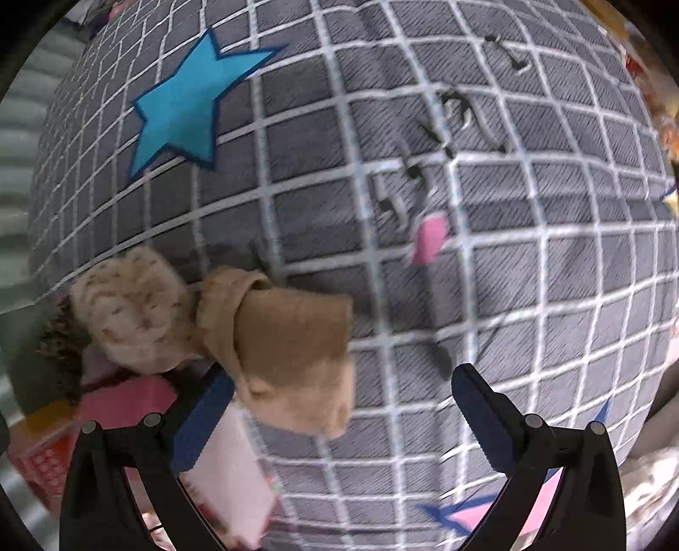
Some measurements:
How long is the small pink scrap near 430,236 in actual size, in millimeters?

24 millimeters.

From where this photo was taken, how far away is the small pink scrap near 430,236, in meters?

0.113 meters.

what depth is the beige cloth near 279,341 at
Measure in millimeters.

105 millimeters.

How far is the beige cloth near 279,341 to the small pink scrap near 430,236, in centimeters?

8.1 centimeters.

